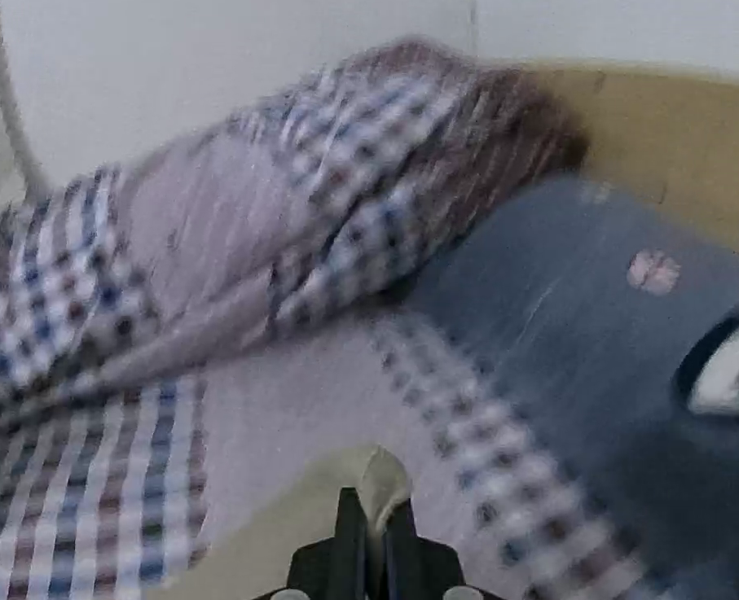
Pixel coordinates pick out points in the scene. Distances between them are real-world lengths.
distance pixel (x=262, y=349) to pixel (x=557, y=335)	40 cm
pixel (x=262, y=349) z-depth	69 cm
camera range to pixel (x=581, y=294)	52 cm
